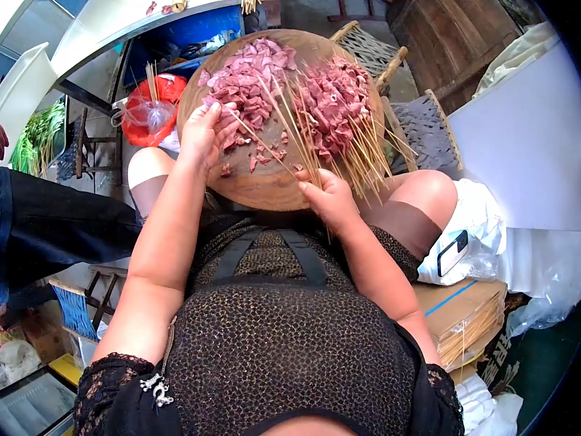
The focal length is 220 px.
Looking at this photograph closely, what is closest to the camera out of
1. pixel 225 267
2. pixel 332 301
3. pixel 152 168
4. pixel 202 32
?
pixel 332 301

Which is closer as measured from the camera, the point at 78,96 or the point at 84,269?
the point at 78,96

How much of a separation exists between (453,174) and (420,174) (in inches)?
13.29

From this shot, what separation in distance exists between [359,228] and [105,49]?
69.2 cm

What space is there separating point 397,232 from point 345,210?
0.12m

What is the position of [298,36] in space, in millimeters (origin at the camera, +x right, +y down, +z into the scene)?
(36, -460, 431)

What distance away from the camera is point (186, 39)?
0.71 metres

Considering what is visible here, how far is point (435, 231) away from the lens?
0.35 m

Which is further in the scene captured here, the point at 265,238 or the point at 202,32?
the point at 202,32

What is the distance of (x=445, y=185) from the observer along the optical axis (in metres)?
0.34

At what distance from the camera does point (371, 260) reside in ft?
1.09

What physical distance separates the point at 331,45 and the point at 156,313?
64.2cm

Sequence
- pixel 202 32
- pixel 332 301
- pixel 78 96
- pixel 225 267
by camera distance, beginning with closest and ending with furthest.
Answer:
pixel 332 301 → pixel 225 267 → pixel 78 96 → pixel 202 32

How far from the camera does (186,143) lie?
0.995 feet

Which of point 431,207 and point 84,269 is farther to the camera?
point 84,269

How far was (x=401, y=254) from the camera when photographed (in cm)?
36.5

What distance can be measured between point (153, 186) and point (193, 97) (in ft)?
0.79

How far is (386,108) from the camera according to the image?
1.822 ft

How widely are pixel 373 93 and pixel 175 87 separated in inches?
22.34

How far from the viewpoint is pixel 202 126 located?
316 mm

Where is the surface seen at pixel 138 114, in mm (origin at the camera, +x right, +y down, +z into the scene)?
(-502, -350, 562)

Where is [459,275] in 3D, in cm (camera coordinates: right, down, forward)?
(54.4, 18.4, 54.3)

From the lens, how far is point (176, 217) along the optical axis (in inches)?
11.18
